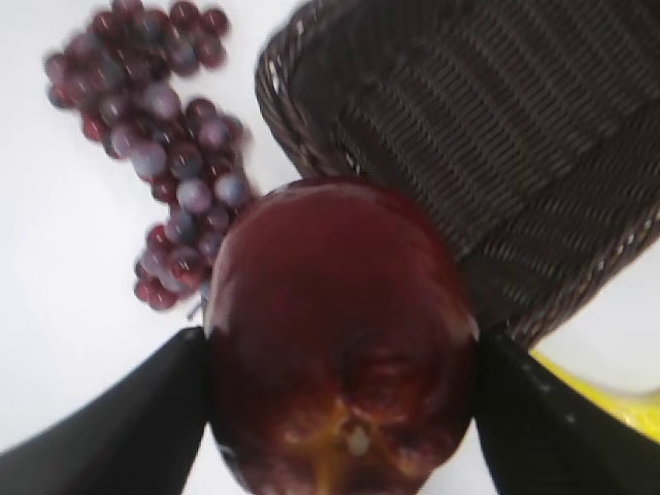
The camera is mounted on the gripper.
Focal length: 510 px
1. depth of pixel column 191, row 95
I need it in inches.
13.3 inches
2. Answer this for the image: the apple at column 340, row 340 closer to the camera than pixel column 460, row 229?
yep
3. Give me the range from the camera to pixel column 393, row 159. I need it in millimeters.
345 millimeters
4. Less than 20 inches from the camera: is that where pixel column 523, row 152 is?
yep
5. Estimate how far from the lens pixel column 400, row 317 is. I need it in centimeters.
9.6 centimeters
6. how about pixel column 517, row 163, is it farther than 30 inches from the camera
nope
